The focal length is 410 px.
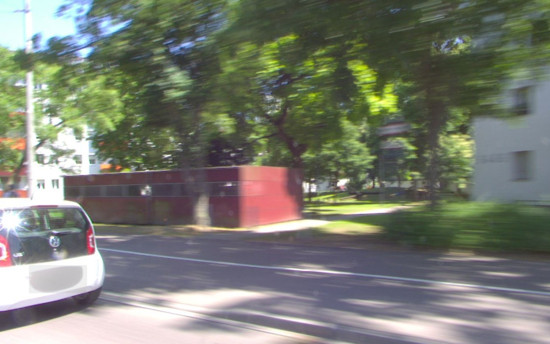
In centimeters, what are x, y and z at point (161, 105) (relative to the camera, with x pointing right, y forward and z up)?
(-376, 1338, 210)

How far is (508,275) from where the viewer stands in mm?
6323

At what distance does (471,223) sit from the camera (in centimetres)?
844

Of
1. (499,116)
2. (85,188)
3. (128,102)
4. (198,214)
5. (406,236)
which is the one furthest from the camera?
(85,188)

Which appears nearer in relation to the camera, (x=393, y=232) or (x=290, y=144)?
(x=393, y=232)

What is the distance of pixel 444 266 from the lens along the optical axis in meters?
7.07

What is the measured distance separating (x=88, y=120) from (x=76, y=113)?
1.06m

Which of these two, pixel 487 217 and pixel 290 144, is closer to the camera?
pixel 487 217

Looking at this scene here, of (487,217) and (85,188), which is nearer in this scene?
(487,217)

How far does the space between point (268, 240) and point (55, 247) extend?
22.5ft

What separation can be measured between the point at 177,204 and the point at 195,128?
397cm

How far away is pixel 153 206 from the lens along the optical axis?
17.1 m

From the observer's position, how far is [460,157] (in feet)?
109

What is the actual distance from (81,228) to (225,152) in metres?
25.7

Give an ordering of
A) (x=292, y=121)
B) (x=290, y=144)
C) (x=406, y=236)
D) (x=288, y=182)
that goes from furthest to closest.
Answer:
(x=292, y=121) > (x=290, y=144) > (x=288, y=182) > (x=406, y=236)

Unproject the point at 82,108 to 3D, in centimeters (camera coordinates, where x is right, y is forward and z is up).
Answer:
(-998, 2087, 314)

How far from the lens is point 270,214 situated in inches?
653

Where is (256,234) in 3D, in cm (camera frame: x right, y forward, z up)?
(-59, 1257, -189)

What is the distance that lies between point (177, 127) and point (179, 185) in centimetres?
358

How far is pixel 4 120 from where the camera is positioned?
59.1ft

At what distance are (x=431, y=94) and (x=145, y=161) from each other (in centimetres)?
3305

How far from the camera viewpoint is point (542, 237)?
24.7ft

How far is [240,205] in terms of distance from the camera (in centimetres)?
1490
